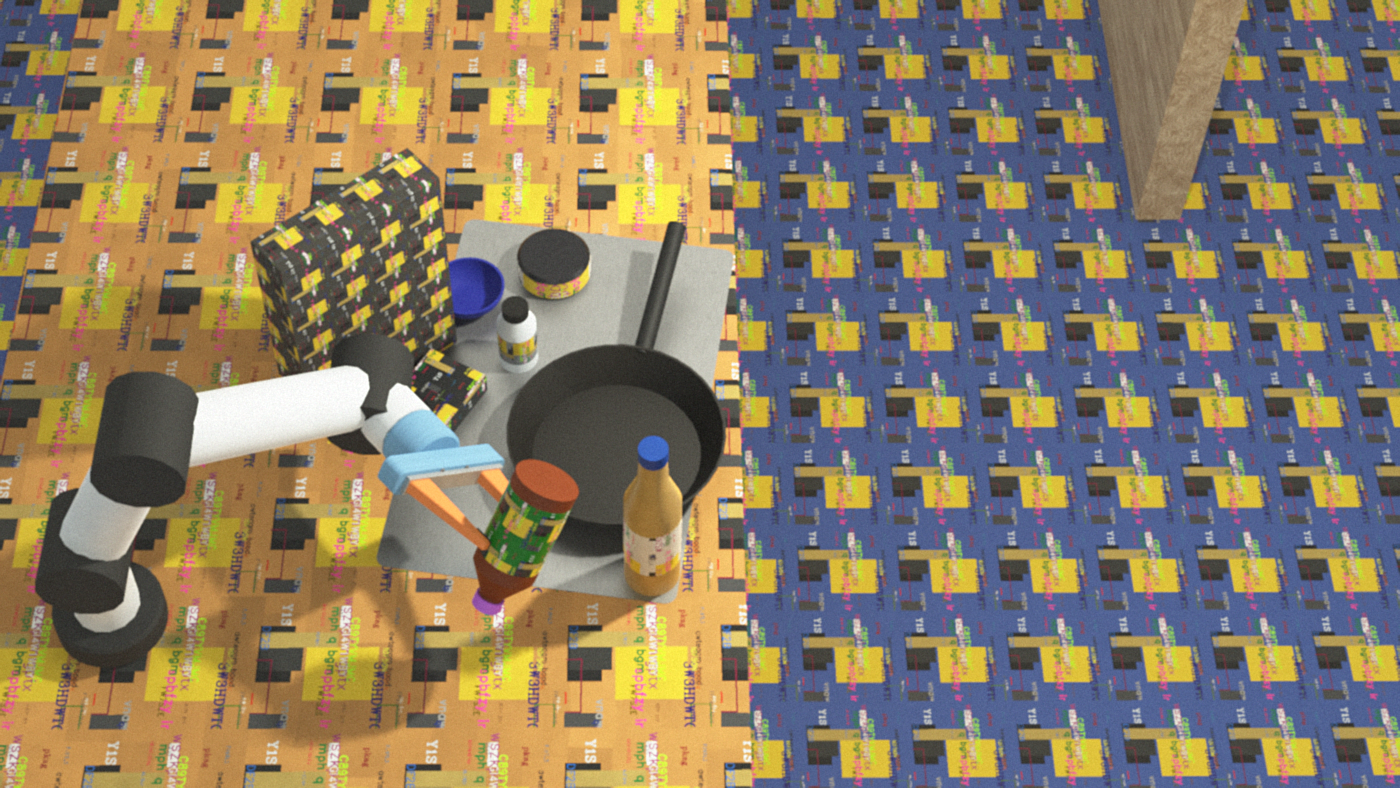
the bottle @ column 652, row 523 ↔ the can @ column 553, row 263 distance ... 0.45 metres
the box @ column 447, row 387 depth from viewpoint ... 2.48 metres
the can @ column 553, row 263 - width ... 0.08 metres
